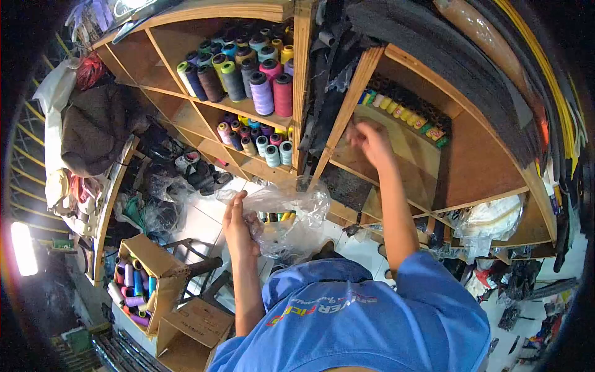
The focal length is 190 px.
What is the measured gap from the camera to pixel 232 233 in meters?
0.32

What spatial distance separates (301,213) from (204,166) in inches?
44.35

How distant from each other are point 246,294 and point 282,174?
0.74 metres

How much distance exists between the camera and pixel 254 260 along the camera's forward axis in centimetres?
33.2

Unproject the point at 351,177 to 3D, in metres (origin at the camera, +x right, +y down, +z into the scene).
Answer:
(0.188, -0.051, 0.709)

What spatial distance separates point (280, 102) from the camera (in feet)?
1.22

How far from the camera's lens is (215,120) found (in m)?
0.64

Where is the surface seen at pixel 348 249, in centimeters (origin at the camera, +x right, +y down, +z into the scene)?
(33.0, 41.5, 128.9)

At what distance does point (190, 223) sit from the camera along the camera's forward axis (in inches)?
56.65

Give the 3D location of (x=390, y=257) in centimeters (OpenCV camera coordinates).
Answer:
(19.2, 14.4, 36.4)

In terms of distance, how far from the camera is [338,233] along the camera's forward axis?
1.36m

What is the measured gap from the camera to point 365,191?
2.333 feet

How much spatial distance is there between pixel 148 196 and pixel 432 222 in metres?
1.72

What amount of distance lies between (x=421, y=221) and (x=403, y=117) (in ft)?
1.29

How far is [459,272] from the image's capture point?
77.8 cm

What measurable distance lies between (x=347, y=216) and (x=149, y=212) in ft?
4.53

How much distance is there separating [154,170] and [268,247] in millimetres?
1119

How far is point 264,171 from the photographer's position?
1050mm
